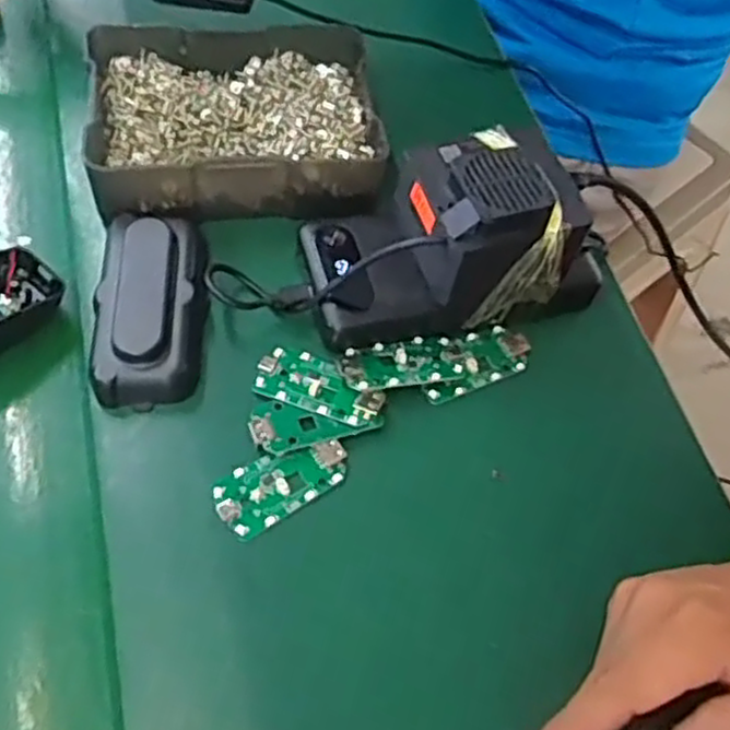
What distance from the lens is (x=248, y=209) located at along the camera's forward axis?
453 mm

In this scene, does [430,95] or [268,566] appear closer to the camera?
[268,566]

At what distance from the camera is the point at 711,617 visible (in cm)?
28.8

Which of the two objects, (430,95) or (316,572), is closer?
(316,572)

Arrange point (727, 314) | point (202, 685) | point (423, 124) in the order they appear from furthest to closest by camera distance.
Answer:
1. point (727, 314)
2. point (423, 124)
3. point (202, 685)

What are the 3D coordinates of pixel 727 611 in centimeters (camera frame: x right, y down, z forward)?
(13.1, 8.9, 29.0)

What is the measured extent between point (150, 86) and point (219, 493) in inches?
10.01

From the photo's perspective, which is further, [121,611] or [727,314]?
[727,314]

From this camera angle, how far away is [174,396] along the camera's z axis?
1.278 feet

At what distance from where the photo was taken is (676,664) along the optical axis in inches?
11.18

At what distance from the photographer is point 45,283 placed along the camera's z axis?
422 millimetres

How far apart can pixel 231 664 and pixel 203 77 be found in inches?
13.34

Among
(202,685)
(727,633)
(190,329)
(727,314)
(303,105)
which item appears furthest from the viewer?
(727,314)

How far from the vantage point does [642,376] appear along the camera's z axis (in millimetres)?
430

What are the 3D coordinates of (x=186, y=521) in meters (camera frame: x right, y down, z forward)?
(-0.081, 0.071, 0.363)

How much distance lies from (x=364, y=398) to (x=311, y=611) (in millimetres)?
103

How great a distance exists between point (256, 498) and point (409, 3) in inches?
16.73

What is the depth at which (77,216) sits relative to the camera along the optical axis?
0.445 meters

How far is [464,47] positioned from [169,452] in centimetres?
41.0

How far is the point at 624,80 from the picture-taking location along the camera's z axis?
624 mm

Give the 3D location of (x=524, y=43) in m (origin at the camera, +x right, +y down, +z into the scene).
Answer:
(0.121, -0.245, 0.616)

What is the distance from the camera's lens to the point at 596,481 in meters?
0.399

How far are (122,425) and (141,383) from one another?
2.3cm
